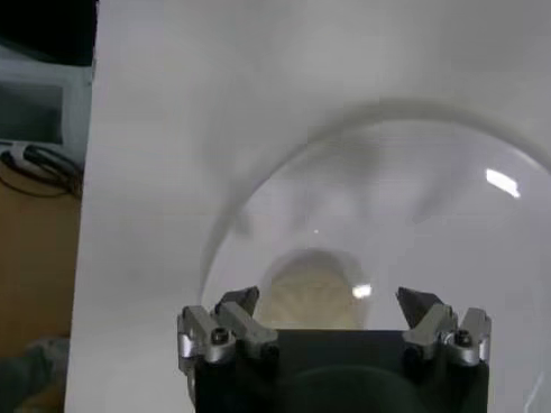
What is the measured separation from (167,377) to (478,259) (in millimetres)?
264

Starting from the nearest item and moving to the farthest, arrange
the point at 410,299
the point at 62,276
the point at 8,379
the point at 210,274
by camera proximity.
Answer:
the point at 410,299 < the point at 210,274 < the point at 8,379 < the point at 62,276

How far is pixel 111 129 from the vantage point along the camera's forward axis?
0.302 meters

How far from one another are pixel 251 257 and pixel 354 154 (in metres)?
0.110

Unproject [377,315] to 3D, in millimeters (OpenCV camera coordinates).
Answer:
(82, 87, 286)

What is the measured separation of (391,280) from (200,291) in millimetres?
151

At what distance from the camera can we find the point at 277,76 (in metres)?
0.294

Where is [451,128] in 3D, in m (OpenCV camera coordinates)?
(0.134, -0.059, 0.266)

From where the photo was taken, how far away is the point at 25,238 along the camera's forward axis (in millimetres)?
1017

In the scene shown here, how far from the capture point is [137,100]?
0.301 m

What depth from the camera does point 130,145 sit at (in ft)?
0.986

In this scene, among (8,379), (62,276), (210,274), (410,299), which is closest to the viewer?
(410,299)

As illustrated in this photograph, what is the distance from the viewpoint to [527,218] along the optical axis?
0.273 m

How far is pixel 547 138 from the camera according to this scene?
0.280 meters

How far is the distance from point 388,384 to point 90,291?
0.830 feet

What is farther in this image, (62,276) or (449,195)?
(62,276)

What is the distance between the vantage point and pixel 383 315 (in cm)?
28.6

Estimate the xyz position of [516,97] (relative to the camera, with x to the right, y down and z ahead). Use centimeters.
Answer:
(19.8, -9.0, 28.1)

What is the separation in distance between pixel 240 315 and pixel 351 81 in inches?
8.14

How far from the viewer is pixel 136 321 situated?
0.298 m

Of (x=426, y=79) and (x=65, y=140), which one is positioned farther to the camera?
(x=65, y=140)

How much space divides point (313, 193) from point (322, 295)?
0.081m

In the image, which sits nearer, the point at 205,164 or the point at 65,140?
the point at 205,164
